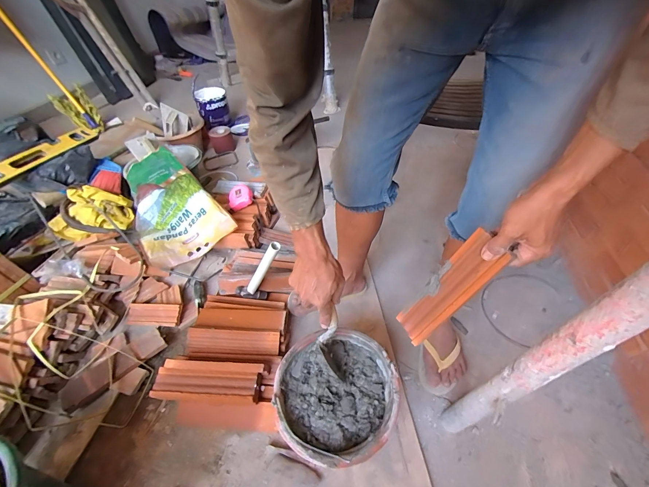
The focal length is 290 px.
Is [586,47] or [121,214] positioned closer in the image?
[586,47]

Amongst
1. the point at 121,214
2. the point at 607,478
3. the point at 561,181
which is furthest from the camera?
the point at 121,214

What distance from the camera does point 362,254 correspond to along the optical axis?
78.1 centimetres

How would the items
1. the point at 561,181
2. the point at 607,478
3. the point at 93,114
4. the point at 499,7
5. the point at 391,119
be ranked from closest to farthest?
the point at 561,181 < the point at 499,7 < the point at 391,119 < the point at 607,478 < the point at 93,114

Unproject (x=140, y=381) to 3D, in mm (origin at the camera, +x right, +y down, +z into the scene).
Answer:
(-449, 337, 710)

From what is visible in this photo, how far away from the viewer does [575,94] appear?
38.8 centimetres

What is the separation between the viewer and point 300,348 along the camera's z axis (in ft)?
2.083

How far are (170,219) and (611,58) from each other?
1.083 meters

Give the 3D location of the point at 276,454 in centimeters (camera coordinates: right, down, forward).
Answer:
(-10.3, 44.9, 62.1)

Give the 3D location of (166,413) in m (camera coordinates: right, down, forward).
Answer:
(-0.372, 0.399, 0.685)

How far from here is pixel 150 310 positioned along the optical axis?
32.35 inches

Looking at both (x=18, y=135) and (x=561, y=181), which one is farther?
(x=18, y=135)

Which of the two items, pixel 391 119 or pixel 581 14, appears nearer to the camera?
pixel 581 14

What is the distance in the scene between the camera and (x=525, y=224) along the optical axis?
358 mm

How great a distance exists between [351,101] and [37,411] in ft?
3.120

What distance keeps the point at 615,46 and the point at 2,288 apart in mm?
1447

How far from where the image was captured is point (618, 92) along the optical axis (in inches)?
11.57

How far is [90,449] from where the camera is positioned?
0.633 metres

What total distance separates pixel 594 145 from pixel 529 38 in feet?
0.589

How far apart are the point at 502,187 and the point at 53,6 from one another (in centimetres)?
243.3

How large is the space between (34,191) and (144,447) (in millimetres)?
969

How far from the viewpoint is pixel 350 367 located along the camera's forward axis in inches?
24.60

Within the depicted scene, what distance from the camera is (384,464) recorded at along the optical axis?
23.64 inches
